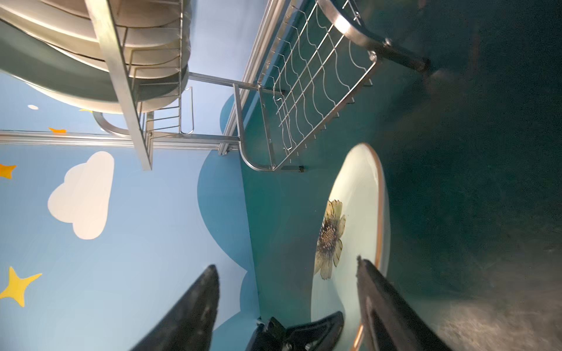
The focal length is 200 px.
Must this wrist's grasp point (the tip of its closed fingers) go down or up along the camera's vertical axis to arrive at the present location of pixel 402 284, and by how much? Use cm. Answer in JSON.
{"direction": "down", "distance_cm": 10.4}

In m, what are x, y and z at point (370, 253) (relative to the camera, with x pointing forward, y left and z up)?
(0.128, -0.058, -0.054)

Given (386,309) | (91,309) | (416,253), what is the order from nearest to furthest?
(386,309) < (416,253) < (91,309)

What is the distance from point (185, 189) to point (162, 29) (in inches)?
29.33

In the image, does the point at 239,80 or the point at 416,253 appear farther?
the point at 239,80

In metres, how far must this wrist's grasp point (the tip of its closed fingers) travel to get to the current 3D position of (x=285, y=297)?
0.560

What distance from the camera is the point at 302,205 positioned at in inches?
19.20

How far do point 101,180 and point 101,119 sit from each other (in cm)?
54.8

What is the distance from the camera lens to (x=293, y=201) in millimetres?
522

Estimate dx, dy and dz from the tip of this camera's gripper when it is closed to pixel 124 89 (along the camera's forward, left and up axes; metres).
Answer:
(0.090, 0.148, 0.117)

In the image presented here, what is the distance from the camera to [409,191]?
0.267 metres

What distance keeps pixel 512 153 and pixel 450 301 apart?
6.46 inches

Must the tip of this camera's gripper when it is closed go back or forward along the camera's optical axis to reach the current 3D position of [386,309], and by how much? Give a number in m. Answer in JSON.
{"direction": "back", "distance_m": 0.027}

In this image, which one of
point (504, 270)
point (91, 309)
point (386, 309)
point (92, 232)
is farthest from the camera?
point (92, 232)

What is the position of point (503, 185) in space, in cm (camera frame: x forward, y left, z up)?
(19.0, -21.4, -1.8)

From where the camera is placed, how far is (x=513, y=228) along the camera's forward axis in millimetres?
185

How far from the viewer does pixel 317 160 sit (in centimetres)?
43.5

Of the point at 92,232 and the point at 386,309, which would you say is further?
the point at 92,232

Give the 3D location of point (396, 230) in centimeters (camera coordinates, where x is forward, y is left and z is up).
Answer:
(28.2, -16.4, -8.7)

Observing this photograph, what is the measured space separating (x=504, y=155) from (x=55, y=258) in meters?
1.028

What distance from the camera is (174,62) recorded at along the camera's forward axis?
0.241 meters

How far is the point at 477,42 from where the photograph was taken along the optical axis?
0.205 m

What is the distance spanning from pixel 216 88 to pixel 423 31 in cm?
60.3

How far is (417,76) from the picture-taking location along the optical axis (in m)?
0.256

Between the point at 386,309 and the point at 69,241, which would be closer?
the point at 386,309

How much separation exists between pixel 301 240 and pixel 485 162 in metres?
0.372

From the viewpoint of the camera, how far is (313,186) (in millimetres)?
446
